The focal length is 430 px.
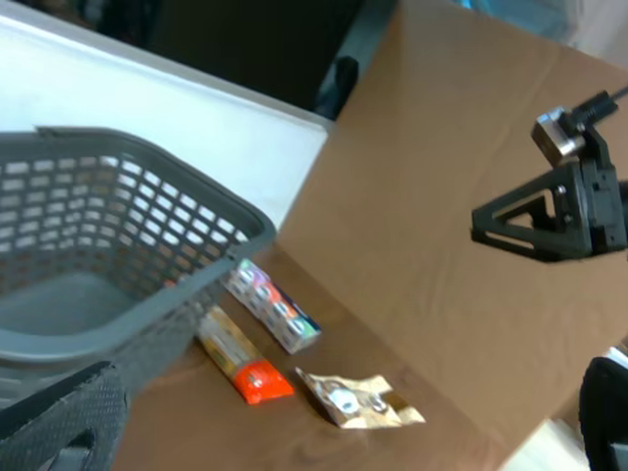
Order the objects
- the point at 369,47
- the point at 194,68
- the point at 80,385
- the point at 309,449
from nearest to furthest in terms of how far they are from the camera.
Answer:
the point at 80,385
the point at 309,449
the point at 194,68
the point at 369,47

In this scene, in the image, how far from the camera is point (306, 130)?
1.093 metres

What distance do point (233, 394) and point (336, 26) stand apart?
85.0 cm

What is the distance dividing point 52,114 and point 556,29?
1.189 metres

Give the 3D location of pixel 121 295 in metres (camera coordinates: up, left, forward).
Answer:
(-0.098, 0.318, 0.710)

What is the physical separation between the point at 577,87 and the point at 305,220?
0.720 metres

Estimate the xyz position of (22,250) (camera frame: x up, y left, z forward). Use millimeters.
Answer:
(-20, 392, 581)

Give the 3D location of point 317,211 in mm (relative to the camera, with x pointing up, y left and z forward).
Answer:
(67, -10, 1191)

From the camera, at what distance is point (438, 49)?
3.216 ft

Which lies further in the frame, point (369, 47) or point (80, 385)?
point (369, 47)

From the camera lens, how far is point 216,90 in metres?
0.835

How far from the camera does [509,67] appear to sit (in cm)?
89.3

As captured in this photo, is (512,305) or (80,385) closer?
(80,385)

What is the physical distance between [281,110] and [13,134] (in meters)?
0.602

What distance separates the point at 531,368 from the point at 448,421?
0.212 meters

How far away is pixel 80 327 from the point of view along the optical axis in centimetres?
62.2

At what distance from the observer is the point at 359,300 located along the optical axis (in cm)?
112.2

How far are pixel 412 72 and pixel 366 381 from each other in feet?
2.368

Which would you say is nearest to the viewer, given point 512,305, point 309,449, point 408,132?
point 309,449

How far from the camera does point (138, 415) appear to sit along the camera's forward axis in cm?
57.5

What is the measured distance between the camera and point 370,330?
3.590 ft

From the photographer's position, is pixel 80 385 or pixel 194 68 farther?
pixel 194 68

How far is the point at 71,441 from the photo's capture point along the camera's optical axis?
85 mm
